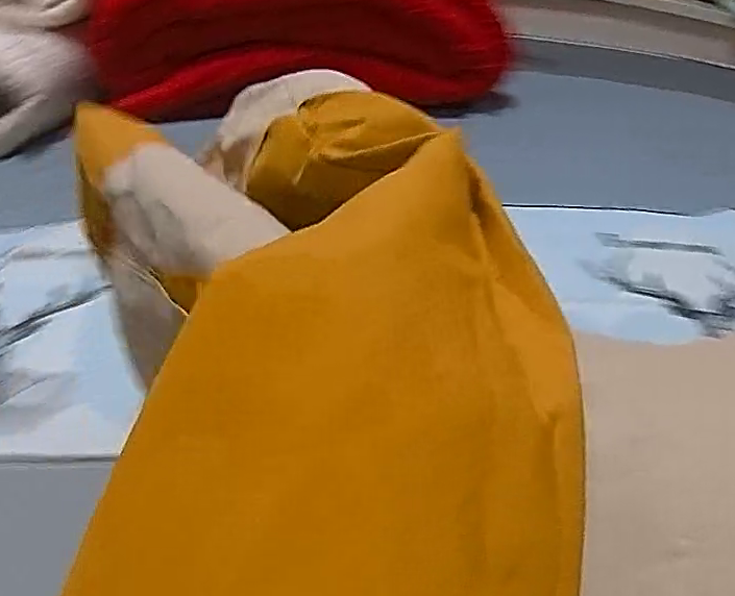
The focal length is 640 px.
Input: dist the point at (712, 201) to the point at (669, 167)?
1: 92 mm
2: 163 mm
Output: 1: 92 mm
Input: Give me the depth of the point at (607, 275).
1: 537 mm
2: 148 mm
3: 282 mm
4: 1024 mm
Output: 1: 537 mm
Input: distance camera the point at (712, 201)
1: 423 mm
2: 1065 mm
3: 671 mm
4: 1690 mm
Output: 3: 671 mm
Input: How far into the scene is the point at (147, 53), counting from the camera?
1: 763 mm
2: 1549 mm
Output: 1: 763 mm
